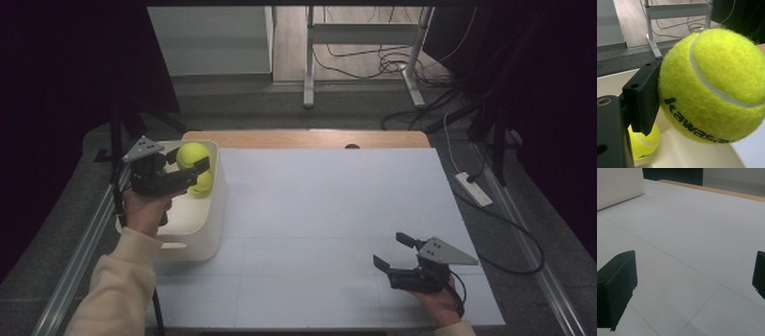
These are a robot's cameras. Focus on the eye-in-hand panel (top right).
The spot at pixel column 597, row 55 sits 1.602 m from the camera.
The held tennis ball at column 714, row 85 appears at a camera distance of 0.068 m.
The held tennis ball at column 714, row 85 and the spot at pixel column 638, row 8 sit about 2.967 m from each other.
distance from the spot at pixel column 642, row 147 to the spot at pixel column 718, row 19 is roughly 2.131 m
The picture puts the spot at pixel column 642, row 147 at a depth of 0.219 m.
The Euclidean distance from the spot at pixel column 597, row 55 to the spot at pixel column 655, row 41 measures 0.616 m.
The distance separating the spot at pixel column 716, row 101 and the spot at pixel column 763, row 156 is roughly 0.272 m.
